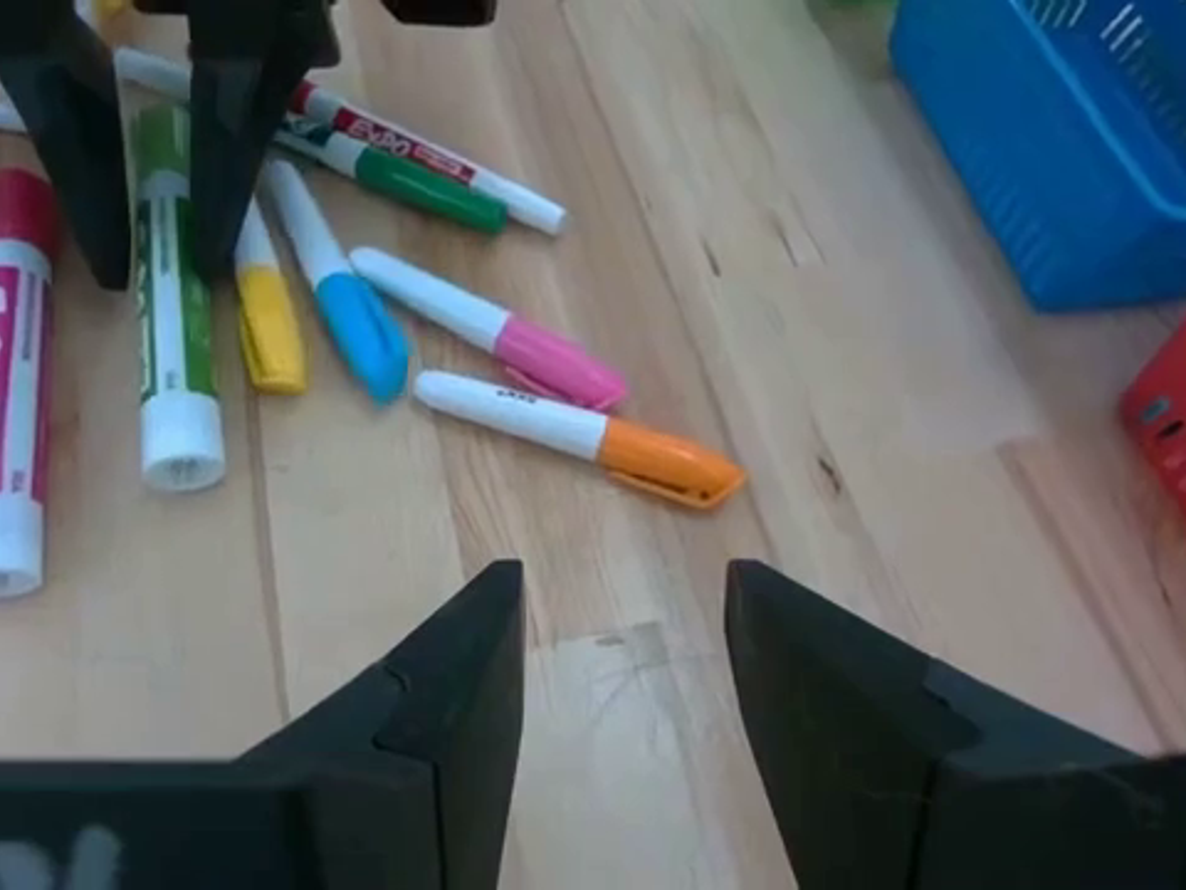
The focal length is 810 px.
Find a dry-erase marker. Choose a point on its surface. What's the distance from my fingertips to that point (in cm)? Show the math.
Where the fingertips would meet: at (628, 586), depth: about 10.9 cm
Dry-erase marker: at (658, 461), depth: about 20.2 cm
Ahead = object depth - fingertip depth = 20.2 - 10.9 = 9.3 cm
Right of the fingertips: about 1.7 cm
Down from the fingertips: about -1.5 cm
Straight-line distance = sqrt(ahead^2 + right^2 + down^2) = sqrt(9.3^2 + 1.7^2 + (-1.5)^2) = 9.6 cm
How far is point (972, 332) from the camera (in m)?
0.247
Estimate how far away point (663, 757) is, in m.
0.179
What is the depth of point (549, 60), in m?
0.284
